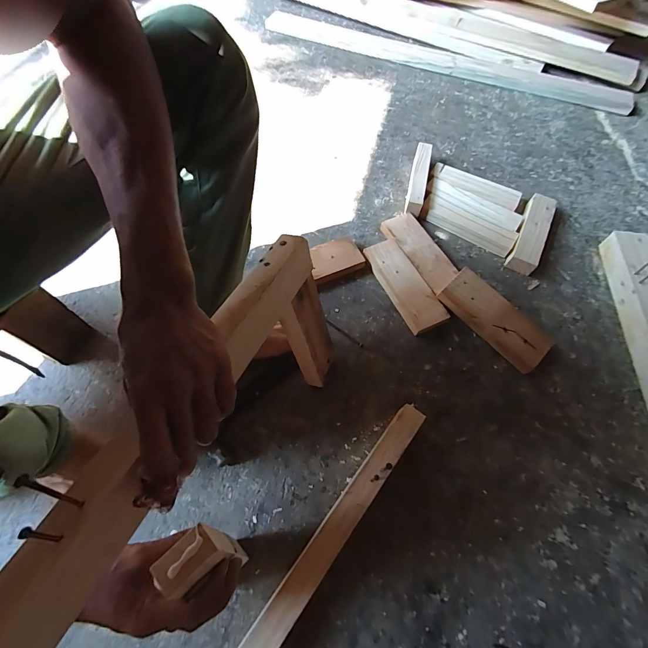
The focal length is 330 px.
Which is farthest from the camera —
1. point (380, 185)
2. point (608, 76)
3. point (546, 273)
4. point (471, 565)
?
point (608, 76)

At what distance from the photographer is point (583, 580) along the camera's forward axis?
1.509ft

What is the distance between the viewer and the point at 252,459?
51.0 cm

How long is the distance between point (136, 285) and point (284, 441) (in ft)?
1.13

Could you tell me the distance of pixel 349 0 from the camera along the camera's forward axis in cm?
115.3

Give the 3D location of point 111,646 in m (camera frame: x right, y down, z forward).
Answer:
(-0.259, 0.394, 0.409)

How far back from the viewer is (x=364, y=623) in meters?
0.43

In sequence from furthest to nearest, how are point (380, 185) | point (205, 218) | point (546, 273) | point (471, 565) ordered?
point (380, 185), point (546, 273), point (471, 565), point (205, 218)

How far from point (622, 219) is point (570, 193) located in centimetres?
12.5

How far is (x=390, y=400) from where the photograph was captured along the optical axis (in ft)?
1.82

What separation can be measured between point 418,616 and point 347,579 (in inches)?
3.90

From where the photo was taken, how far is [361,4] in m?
1.14

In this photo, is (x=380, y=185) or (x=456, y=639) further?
(x=380, y=185)

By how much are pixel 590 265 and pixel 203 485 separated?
2.797 feet

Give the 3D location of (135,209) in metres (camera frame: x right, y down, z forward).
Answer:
(-0.152, -0.092, 0.270)

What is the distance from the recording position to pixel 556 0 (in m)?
1.02

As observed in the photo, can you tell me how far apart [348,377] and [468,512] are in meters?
0.26

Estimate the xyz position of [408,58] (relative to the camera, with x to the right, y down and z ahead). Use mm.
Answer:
(267, -834, 1054)

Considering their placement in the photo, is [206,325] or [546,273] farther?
[546,273]

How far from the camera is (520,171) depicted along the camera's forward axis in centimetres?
83.8

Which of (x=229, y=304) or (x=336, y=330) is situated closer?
(x=229, y=304)

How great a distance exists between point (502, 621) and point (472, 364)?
35.3 cm

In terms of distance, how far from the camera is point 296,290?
1.328 feet
